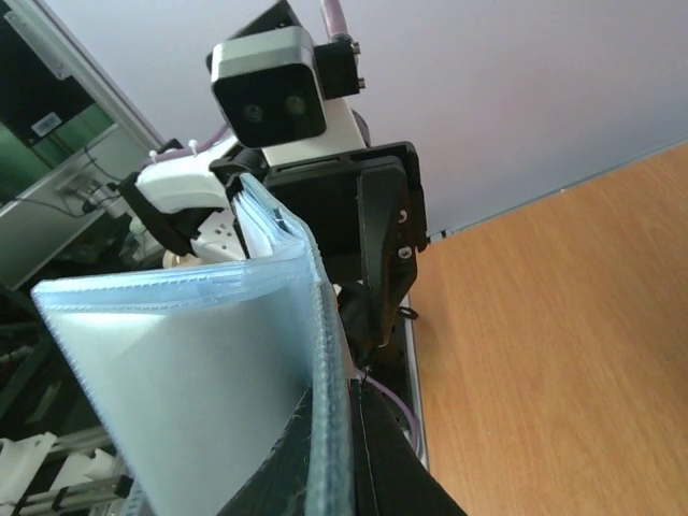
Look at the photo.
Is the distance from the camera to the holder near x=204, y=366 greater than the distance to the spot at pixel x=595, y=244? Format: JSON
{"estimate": false}
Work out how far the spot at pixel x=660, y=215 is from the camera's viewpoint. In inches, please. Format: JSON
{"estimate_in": 21.4}
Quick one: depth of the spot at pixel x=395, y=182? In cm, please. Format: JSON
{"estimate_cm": 18.8}
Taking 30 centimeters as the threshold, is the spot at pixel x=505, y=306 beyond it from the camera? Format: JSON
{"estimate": true}
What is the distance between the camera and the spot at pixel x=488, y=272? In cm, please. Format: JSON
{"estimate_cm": 62.8}
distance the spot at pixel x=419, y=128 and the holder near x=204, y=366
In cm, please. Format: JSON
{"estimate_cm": 66.0}
